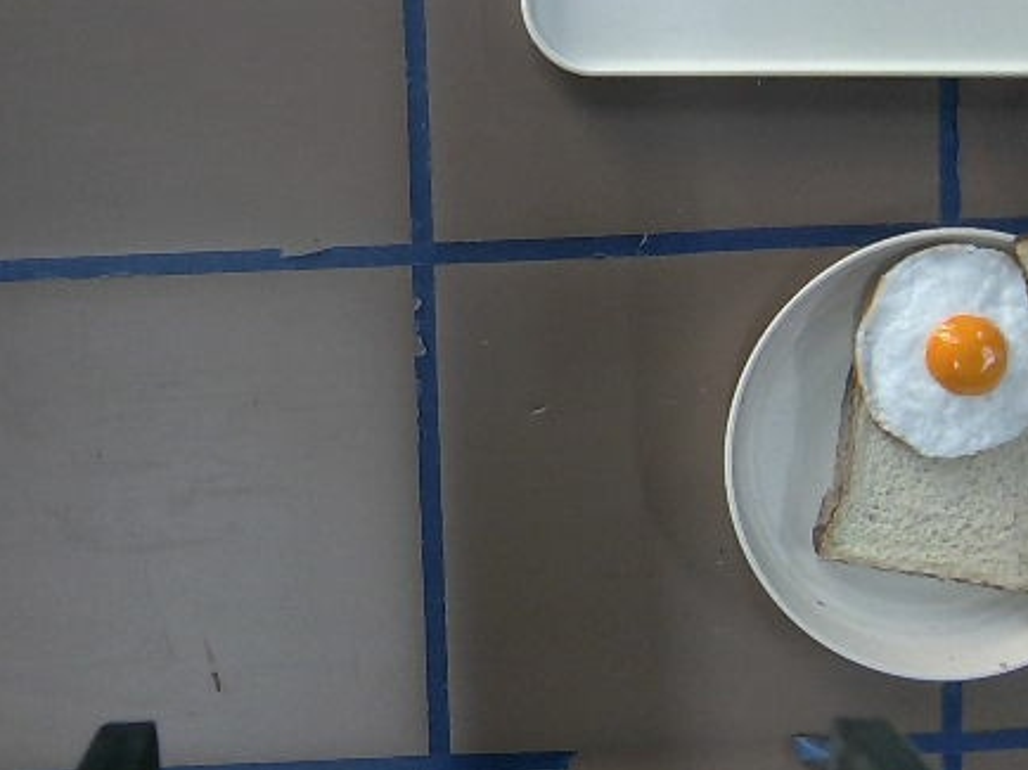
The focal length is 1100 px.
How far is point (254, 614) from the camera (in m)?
0.507
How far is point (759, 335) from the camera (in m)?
0.499
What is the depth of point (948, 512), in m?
0.486
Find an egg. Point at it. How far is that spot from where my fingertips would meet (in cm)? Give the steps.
Where the fingertips would meet: pixel (484, 748), depth ≈ 16.0 cm
Egg: pixel (951, 351), depth ≈ 46.7 cm
Forward = object depth - fingertip depth = 46.7 - 16.0 = 30.7 cm
Right of the fingertips ≈ 22.2 cm
Down from the fingertips ≈ -5.7 cm
Distance = √(forward² + right² + down²) = √(30.7² + 22.2² + (-5.7)²) = 38.3 cm
